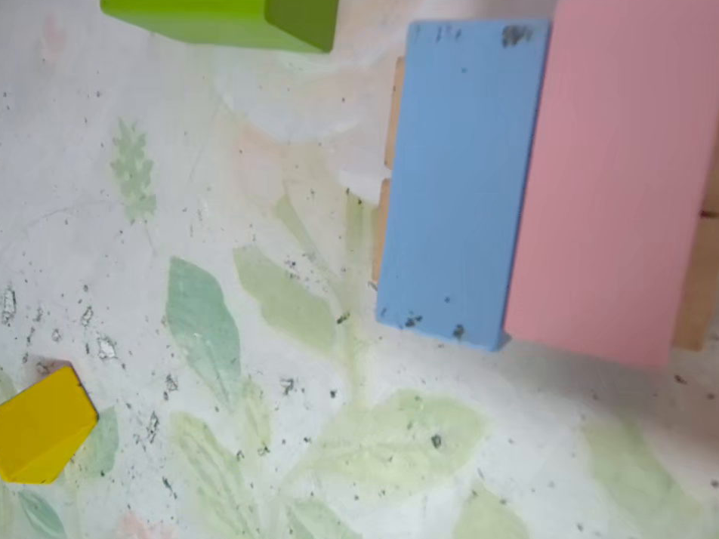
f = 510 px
narrower than 1 centimetre, the long light blue wood brick @ 474,63? Yes or no?
=> No
camera to the long light blue wood brick @ 474,63 distance pls
Report lengths in cm. Roughly is fine. Don't use digits.
=> Ten centimetres
